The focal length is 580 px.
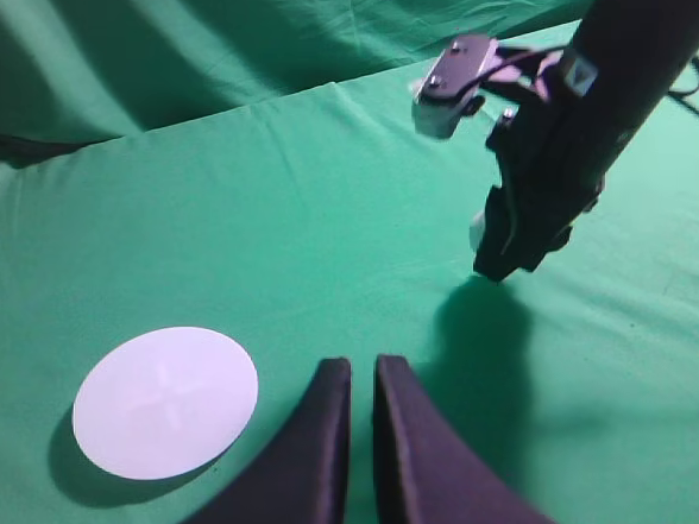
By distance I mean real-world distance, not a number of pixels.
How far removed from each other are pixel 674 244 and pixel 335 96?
1.342 feet

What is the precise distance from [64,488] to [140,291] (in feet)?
0.550

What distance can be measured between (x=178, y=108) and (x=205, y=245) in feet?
0.894

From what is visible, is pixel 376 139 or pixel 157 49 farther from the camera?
pixel 157 49

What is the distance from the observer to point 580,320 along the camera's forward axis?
409mm

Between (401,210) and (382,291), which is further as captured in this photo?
(401,210)

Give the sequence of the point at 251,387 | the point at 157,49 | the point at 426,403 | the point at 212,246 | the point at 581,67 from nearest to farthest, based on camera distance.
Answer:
the point at 426,403, the point at 581,67, the point at 251,387, the point at 212,246, the point at 157,49

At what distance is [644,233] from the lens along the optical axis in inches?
18.29

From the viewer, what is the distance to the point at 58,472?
374 millimetres

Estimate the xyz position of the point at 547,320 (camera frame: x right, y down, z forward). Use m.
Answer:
(0.139, 0.041, 0.413)

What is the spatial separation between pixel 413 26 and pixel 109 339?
1.783ft

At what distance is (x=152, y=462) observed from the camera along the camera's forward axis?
14.22 inches

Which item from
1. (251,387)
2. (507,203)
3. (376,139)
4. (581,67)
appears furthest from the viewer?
(376,139)

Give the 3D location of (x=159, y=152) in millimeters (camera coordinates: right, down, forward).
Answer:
(-212, -122, 654)

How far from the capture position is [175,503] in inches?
13.76

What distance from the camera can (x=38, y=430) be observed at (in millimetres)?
399

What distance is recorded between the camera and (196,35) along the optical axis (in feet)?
2.218

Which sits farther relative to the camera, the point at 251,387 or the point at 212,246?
the point at 212,246

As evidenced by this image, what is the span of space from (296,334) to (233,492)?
0.361 metres

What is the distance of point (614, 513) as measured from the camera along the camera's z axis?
1.034 feet

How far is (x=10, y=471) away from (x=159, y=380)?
103 mm

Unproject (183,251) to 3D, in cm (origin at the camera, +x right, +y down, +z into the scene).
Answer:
(-14.7, -1.0, 52.1)

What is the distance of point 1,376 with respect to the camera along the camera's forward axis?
438 millimetres
